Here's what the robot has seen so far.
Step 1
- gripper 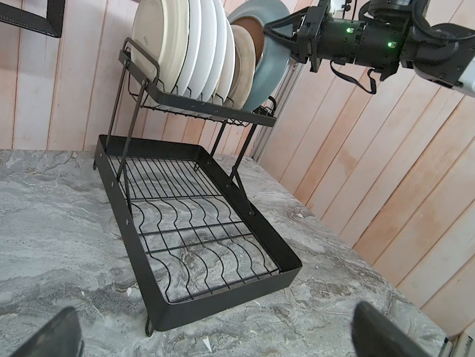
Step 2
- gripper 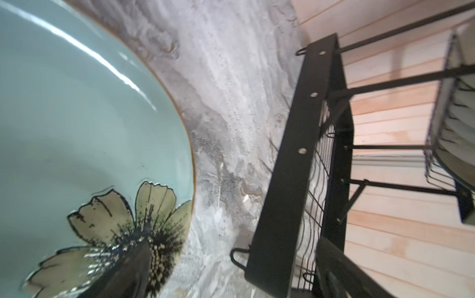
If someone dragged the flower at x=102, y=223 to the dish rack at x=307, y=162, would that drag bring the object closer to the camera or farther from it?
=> farther
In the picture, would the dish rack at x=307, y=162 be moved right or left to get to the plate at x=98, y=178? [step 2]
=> left
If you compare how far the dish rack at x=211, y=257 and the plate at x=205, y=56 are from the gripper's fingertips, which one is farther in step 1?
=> the dish rack
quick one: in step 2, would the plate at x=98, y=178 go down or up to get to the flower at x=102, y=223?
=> down
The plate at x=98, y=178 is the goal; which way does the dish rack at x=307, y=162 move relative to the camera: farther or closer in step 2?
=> closer
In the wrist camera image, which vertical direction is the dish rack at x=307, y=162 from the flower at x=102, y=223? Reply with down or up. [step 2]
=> up
